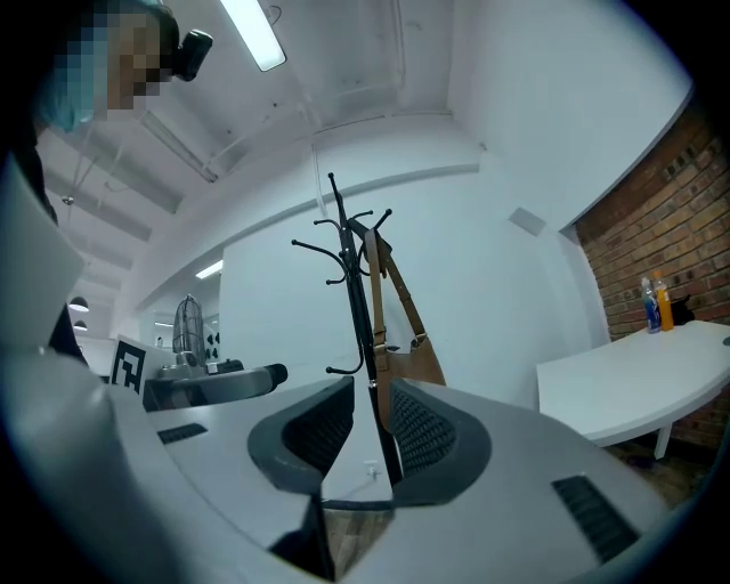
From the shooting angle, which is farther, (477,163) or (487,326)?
(477,163)

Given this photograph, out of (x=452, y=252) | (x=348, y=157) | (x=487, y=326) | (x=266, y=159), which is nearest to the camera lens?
(x=487, y=326)

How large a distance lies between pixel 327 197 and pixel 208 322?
2292 mm

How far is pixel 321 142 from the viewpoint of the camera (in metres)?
1.364

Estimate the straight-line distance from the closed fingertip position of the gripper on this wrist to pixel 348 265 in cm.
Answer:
51.0

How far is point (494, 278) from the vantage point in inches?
34.05

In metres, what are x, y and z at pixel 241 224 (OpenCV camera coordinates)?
(-1.096, -0.598, 1.247)

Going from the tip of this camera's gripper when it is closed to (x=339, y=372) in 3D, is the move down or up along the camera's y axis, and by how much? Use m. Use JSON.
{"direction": "down", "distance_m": 0.189}

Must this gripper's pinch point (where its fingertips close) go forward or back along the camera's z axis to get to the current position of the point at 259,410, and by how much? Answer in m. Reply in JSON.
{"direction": "back", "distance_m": 0.052}

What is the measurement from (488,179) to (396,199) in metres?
0.772

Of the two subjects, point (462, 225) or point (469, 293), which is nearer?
point (469, 293)

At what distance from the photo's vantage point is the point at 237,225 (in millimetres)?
1254

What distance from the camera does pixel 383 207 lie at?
3.599 feet

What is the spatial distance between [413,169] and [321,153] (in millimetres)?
886

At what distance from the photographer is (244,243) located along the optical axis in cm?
122.8

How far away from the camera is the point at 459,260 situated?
3.042ft

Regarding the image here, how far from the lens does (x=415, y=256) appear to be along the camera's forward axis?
0.977 metres

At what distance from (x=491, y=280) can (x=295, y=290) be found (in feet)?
3.860

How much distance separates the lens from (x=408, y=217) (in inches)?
41.20

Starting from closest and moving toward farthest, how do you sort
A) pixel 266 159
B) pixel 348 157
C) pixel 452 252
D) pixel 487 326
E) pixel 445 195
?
1. pixel 487 326
2. pixel 452 252
3. pixel 445 195
4. pixel 348 157
5. pixel 266 159

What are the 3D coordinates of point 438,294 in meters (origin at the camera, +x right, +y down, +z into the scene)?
(0.391, 0.011, 0.904)

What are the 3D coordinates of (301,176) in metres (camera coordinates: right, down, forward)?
(-0.560, -0.999, 1.259)

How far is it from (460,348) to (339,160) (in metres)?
1.639

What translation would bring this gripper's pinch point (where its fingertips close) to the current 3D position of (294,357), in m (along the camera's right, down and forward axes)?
(-0.420, 0.331, 0.834)

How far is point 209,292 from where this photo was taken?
1.585 meters

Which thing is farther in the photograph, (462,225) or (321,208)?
(321,208)

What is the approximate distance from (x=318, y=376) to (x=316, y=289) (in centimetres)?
51.2
